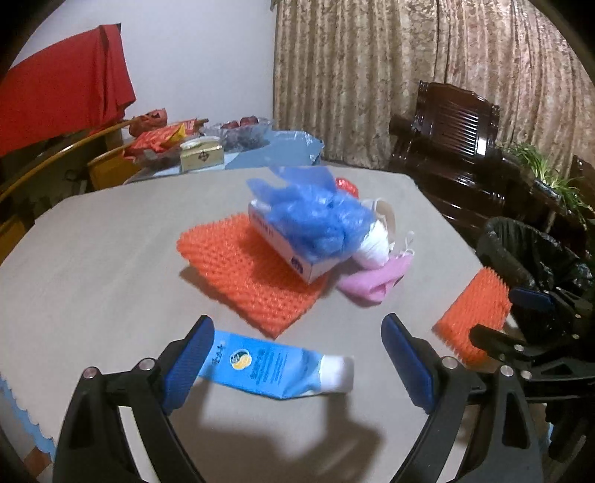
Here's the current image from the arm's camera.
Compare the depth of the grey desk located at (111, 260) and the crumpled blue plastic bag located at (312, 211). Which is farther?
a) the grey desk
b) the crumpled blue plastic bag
a
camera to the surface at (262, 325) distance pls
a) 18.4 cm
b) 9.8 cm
a
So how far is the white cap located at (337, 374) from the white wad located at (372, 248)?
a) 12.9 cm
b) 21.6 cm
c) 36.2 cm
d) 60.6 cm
a
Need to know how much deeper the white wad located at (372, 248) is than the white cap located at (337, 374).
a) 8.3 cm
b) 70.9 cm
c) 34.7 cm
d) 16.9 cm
a
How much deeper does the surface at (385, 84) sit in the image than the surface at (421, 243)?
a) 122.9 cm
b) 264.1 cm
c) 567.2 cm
a
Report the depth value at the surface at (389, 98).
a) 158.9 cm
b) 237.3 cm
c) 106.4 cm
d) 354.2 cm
a
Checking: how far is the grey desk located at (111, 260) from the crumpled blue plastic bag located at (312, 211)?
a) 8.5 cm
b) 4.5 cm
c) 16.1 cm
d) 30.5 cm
d
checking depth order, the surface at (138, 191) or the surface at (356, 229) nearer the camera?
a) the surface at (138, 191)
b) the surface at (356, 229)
b
